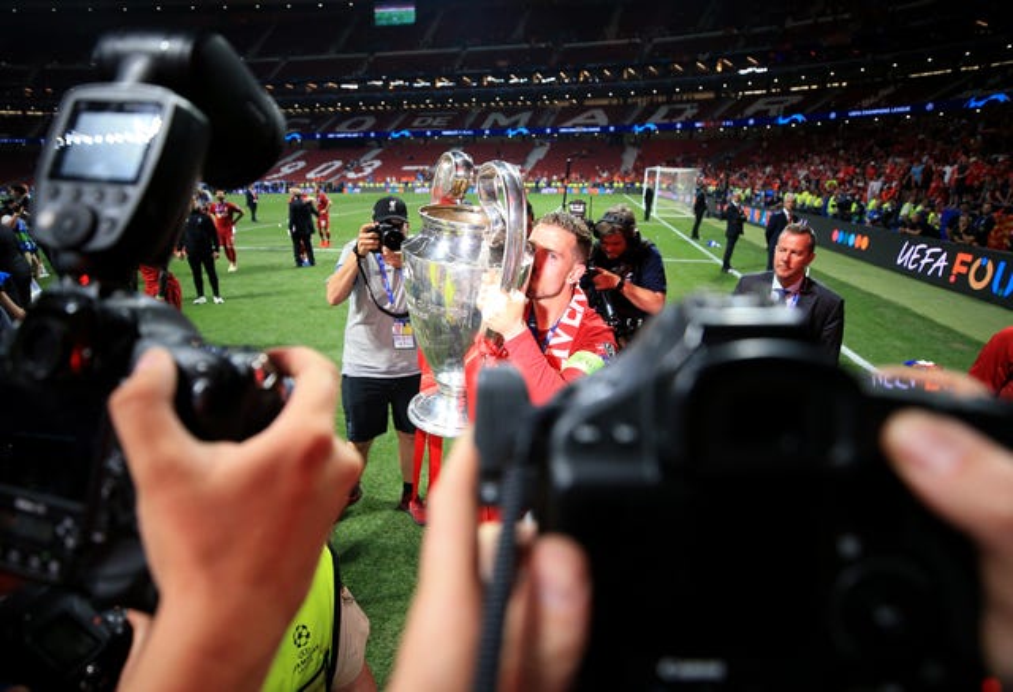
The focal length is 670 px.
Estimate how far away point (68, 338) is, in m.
0.76
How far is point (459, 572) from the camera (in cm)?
66.2
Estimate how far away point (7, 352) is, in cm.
77.8
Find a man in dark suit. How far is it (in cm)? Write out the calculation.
Pixel: (801, 288)
Edges: (777, 239), (839, 357)
Span in the image = √((839 - 777)² + (357 - 239)²) = 133 px
True span ≈ 58.4 cm
Distance = focal length · true span / span in the image = 670 · 58.4 / 133 = 294.2 cm
